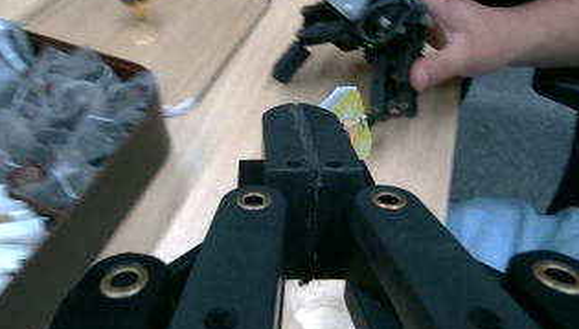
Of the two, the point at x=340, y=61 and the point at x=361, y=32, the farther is the point at x=340, y=61.
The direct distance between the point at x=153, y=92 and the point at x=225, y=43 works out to 6.4 in.
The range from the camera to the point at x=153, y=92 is 11.2 in.
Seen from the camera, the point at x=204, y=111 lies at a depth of 14.2 in.
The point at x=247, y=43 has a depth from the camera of 16.7 in.
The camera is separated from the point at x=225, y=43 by 16.6 in.
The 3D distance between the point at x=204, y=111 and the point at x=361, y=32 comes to 6.3 in.
